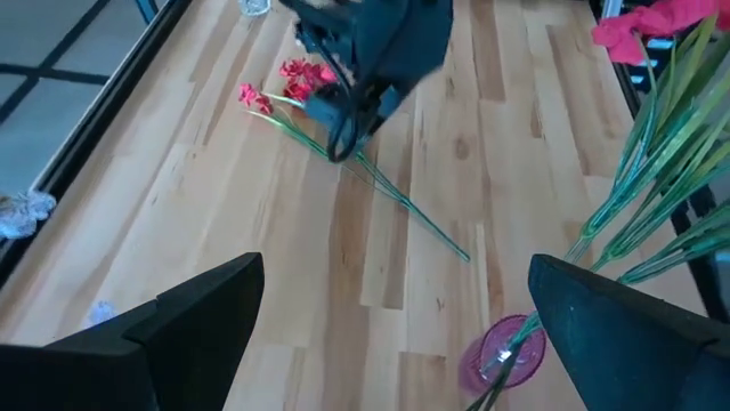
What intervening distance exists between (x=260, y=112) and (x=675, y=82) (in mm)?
452

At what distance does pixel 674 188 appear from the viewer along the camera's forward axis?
207mm

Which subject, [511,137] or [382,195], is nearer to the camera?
[382,195]

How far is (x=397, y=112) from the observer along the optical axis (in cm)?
52.3

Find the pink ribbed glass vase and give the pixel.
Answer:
(503, 356)

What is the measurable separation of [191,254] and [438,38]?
33.0 centimetres

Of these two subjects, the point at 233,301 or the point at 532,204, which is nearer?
the point at 233,301

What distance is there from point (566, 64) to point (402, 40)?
19.22 inches

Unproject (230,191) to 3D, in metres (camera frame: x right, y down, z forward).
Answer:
(-0.165, -0.021, 0.445)

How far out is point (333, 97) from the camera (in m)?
0.298

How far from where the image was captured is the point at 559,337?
93mm

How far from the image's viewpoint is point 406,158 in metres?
0.480

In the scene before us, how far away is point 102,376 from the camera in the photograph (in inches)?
1.93

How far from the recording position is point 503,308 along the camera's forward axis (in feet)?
1.251

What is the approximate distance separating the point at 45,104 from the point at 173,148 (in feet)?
5.912

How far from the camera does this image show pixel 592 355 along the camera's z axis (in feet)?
0.267

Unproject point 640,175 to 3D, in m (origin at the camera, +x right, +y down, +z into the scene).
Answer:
(0.154, -0.019, 0.206)

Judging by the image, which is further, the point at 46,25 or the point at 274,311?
the point at 46,25
